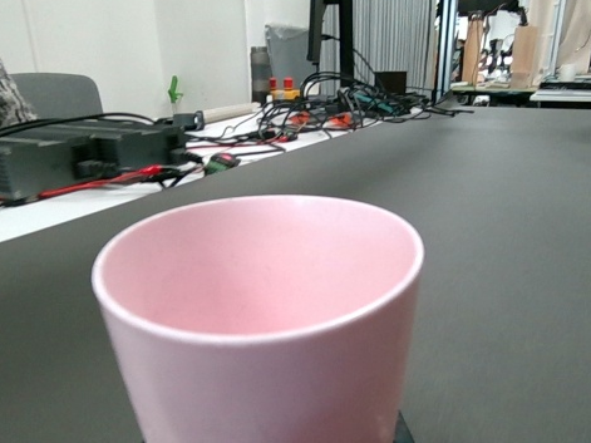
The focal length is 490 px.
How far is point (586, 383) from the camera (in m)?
0.20
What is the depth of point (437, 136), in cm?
93.8
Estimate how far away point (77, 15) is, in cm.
225.9
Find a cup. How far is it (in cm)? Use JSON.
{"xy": [257, 313], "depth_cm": 14.4}
